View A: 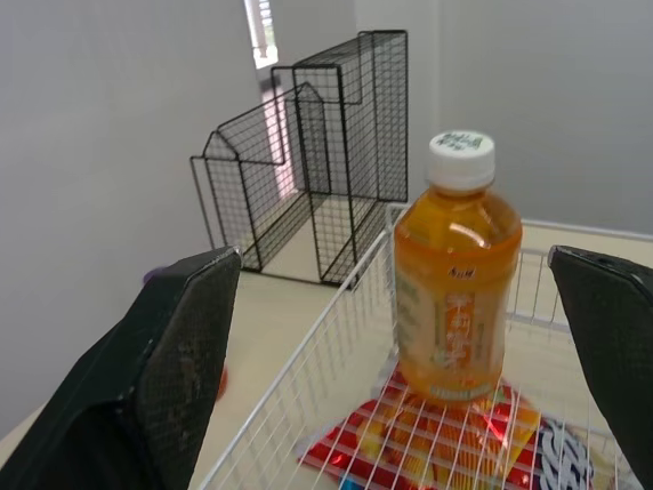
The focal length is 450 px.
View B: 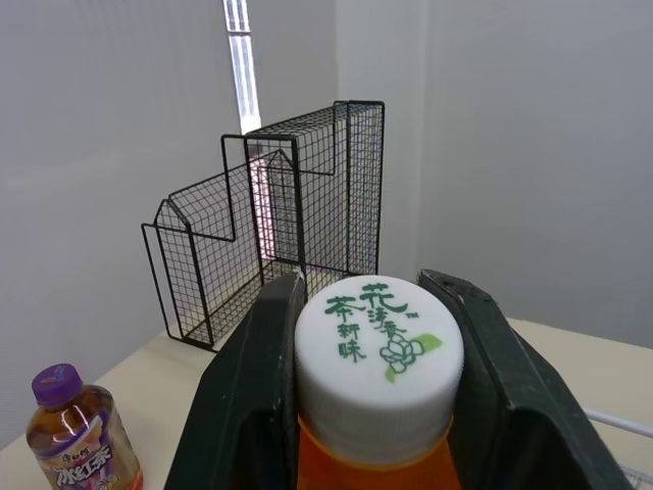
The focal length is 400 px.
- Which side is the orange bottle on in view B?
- left
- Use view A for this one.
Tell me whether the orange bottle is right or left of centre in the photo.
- right
